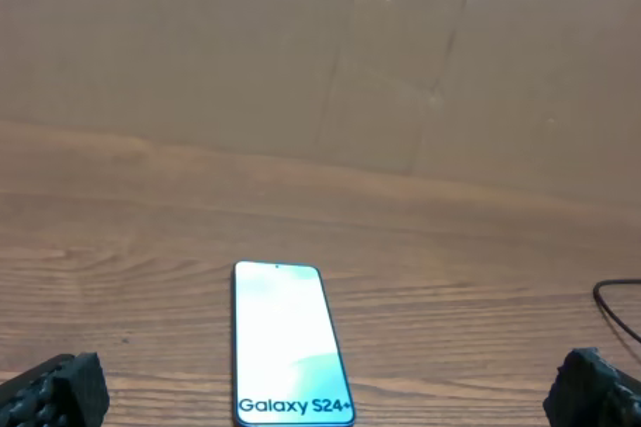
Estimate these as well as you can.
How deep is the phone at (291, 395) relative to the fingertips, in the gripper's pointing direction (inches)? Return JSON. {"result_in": 5}
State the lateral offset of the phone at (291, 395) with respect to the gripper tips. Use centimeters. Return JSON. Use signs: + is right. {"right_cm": -1}
